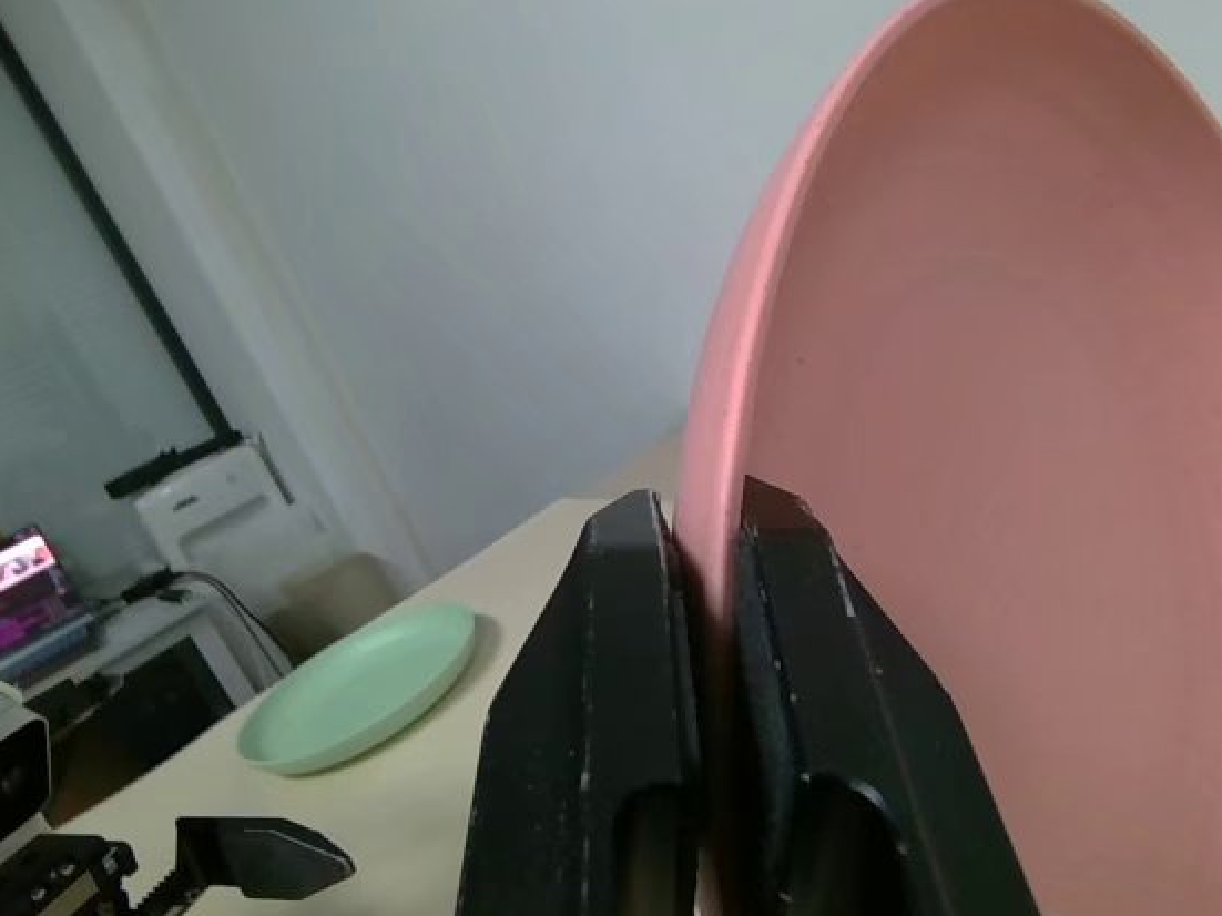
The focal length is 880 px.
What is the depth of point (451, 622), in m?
0.721
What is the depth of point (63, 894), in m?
0.274
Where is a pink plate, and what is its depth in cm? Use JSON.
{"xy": [1012, 329], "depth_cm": 15.6}
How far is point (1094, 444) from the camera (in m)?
0.169
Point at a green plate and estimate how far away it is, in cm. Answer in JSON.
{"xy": [382, 677], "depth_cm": 69.5}
